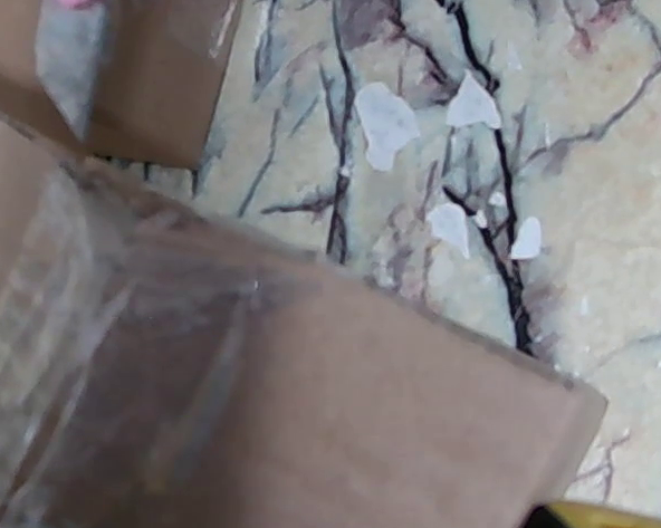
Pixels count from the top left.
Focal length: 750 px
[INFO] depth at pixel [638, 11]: 26 centimeters
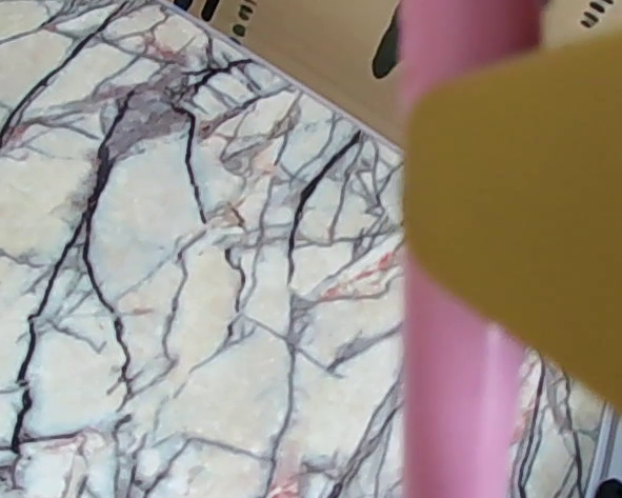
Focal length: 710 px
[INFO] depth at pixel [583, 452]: 49 centimeters
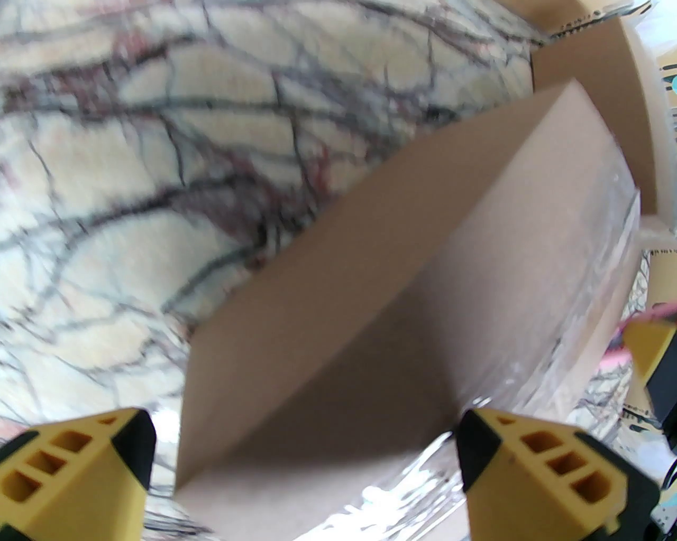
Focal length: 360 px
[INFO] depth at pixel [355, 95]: 26 centimeters
